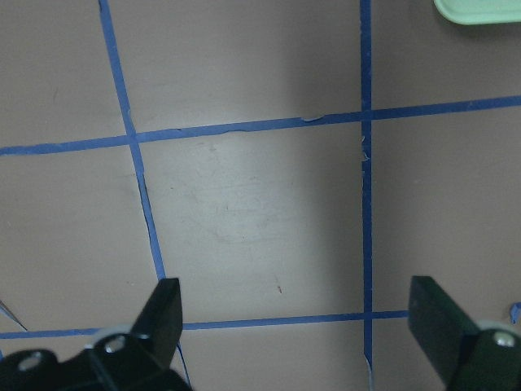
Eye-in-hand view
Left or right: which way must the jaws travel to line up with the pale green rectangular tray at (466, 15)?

Right, that's it.

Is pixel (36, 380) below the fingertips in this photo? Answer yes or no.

Yes.

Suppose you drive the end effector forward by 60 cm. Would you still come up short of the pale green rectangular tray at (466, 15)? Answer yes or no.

No

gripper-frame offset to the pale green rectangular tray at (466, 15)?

Move the gripper 16.3 cm to the right, 15.8 cm up and 22.3 cm forward.

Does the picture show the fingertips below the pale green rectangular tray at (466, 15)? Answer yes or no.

Yes.

